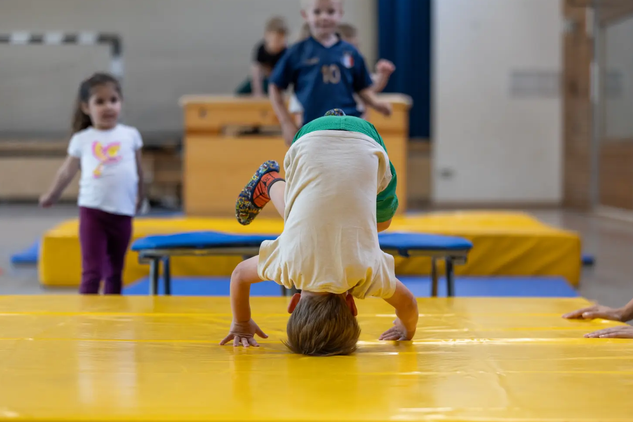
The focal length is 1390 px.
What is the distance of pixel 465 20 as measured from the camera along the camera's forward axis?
1781 centimetres

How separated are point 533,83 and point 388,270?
587 inches

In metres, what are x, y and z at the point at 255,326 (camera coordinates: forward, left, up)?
(3.77, 0.17, -0.31)

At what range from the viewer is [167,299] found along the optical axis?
484 cm

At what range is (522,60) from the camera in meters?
17.8

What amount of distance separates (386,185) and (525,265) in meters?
4.48

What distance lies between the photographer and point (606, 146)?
16048 millimetres

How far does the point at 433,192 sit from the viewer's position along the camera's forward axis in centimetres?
1822

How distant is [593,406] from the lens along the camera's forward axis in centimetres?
264

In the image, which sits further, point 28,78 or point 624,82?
point 28,78

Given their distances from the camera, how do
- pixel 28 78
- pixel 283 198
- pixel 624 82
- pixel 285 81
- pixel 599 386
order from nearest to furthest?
pixel 599 386 → pixel 283 198 → pixel 285 81 → pixel 624 82 → pixel 28 78

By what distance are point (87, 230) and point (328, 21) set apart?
5.52 feet

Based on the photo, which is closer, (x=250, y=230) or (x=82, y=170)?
(x=82, y=170)

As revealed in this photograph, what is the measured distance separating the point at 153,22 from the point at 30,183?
270cm

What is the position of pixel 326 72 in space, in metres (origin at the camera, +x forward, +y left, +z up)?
(6.98, -0.05, 0.70)

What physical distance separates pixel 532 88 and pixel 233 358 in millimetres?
14959

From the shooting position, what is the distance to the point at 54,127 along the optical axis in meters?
18.3

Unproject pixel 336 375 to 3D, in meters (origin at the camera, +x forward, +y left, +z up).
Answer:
(3.02, -0.04, -0.36)

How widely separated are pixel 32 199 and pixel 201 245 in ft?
42.7

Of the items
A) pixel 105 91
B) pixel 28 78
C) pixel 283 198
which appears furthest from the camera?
pixel 28 78

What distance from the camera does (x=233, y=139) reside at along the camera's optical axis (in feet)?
36.2

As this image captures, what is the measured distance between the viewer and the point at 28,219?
1494 centimetres

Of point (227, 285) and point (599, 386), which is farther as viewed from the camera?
point (227, 285)
